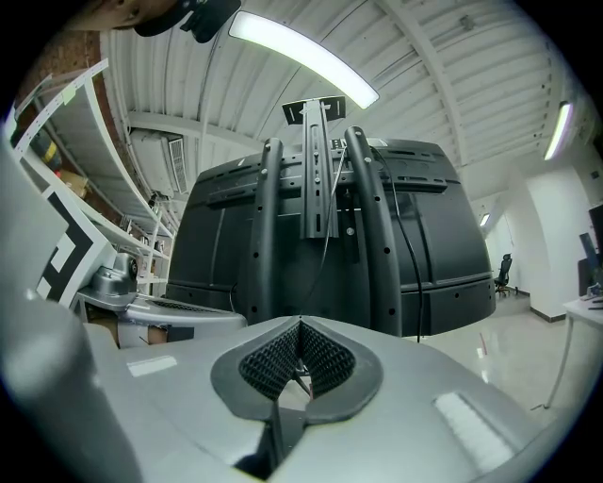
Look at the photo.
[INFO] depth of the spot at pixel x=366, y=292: 10 in
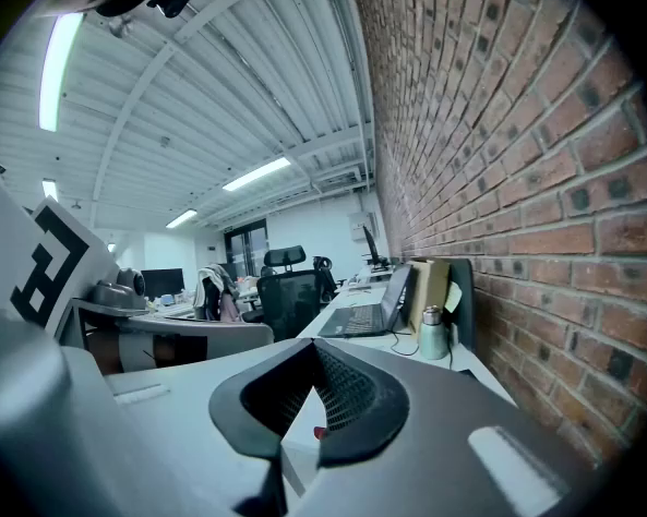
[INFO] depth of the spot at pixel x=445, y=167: 20 in
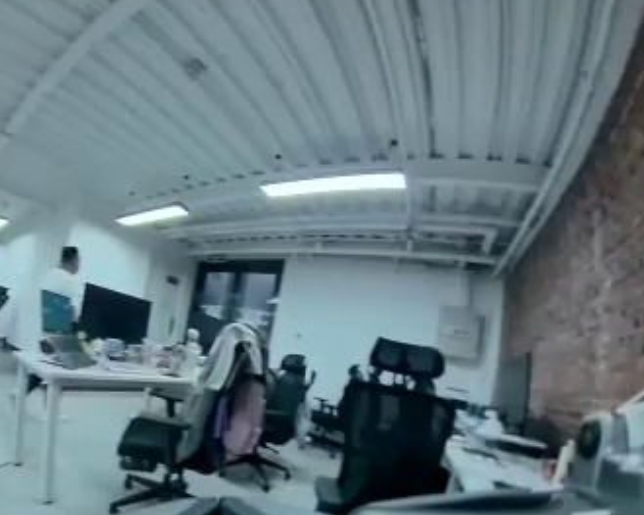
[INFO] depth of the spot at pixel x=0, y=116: 69 in
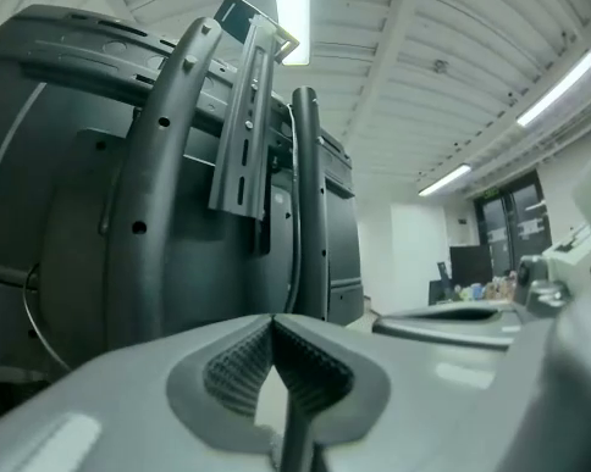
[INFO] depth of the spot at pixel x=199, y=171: 9 in
